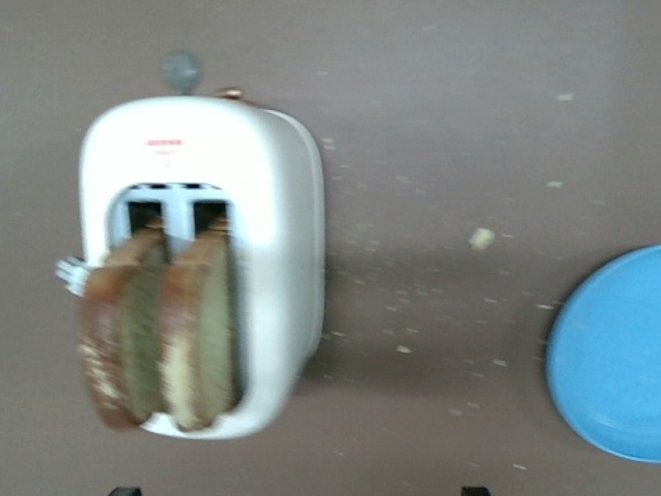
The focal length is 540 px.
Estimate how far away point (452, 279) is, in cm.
48.1
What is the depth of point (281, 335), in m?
0.346
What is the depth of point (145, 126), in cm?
31.2
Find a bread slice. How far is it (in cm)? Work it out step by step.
Position in the image: (198, 294)
Opposite edges: (193, 243), (203, 428)
Span in pixels = sqrt((203 - 193)^2 + (428 - 243)^2) = 185 px
Actual span: about 10.2 cm
Depth = focal length * actual span / span in pixels = 540 * 10.2 / 185 = 29.8 cm
